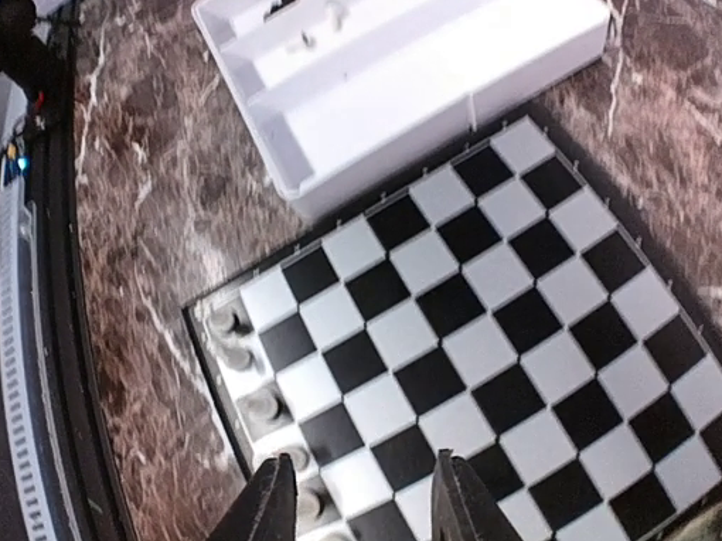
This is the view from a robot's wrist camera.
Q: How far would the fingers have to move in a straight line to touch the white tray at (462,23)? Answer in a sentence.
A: The white tray is located 0.369 m from the end effector's fingertips.
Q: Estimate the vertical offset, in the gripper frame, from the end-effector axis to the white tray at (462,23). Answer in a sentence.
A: The TCP, moving up or down in the end effector's frame to center on the white tray at (462,23), needs to go 0.084 m up.
